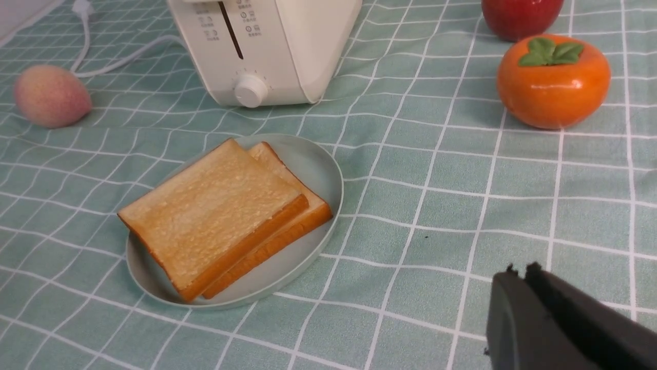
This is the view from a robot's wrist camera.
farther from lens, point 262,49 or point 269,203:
Point 262,49
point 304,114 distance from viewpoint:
489 mm
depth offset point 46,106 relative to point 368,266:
213 mm
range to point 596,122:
393 mm
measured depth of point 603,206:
329 mm
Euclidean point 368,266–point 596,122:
230 mm
